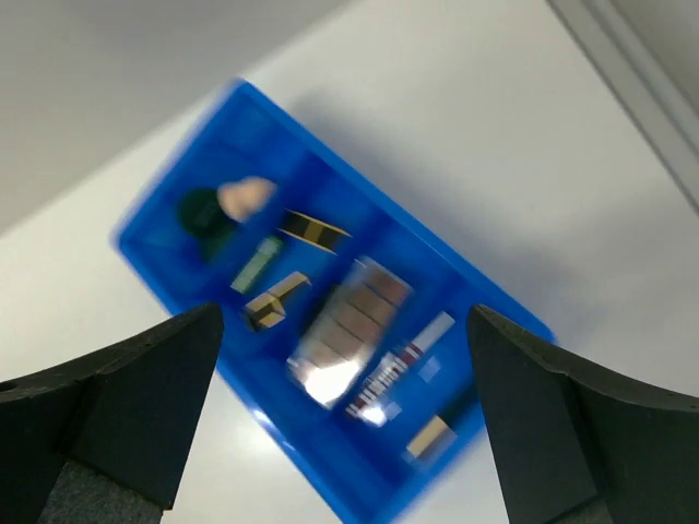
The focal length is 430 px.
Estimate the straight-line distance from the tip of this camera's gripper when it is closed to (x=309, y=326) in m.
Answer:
0.258

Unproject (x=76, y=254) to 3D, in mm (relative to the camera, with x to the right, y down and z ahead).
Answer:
(-340, -5, 511)

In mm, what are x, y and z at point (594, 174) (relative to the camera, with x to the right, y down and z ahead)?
(200, -72, 362)

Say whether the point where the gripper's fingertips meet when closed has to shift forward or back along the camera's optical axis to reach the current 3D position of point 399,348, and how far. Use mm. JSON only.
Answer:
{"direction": "forward", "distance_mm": 233}

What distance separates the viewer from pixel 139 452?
0.096 metres

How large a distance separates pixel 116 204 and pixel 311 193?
0.252m

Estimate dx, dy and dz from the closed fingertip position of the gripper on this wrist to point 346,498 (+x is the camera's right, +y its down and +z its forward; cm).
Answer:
(-0.3, 15.6, 16.1)

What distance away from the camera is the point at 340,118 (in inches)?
17.24

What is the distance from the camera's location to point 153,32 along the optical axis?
403mm

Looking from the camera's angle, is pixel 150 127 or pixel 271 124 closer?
pixel 271 124

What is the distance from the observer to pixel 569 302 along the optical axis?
0.353m

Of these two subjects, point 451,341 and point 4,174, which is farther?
point 4,174

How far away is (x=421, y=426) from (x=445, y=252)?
0.168 metres

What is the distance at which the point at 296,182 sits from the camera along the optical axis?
16.16 inches

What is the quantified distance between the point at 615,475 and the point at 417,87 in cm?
40.8

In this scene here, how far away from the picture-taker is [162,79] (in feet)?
1.495

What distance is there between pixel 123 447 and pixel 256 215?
0.325 meters

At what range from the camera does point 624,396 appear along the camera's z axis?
71 millimetres

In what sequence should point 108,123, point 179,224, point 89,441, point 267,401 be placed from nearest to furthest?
point 89,441
point 267,401
point 179,224
point 108,123

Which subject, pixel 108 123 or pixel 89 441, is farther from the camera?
pixel 108 123

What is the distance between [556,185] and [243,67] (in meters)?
0.359

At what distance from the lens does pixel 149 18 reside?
1.270 feet

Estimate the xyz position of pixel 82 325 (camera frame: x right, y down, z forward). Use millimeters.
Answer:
(-322, 78, 494)

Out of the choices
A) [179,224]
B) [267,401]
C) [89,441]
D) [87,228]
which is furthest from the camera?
[87,228]

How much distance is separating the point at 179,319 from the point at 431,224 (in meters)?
0.300

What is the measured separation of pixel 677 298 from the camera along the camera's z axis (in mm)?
332

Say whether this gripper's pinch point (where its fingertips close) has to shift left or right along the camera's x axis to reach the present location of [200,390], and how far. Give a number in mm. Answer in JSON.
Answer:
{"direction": "left", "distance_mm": 43}
